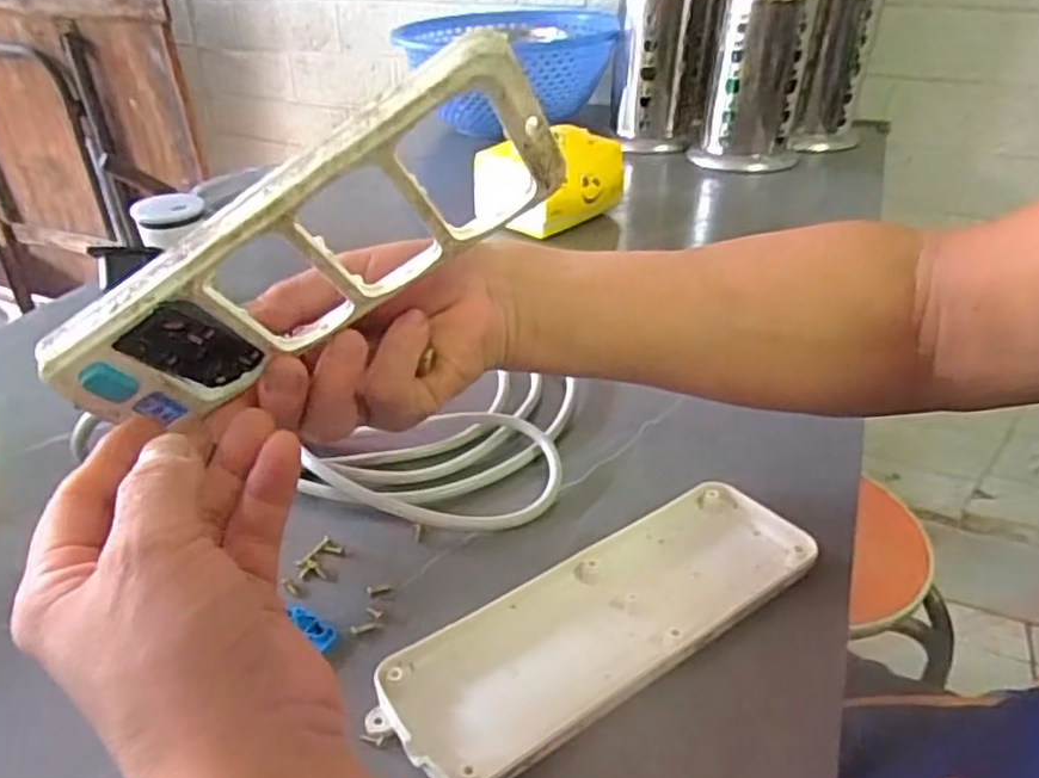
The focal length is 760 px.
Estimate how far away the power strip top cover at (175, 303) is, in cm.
27.7
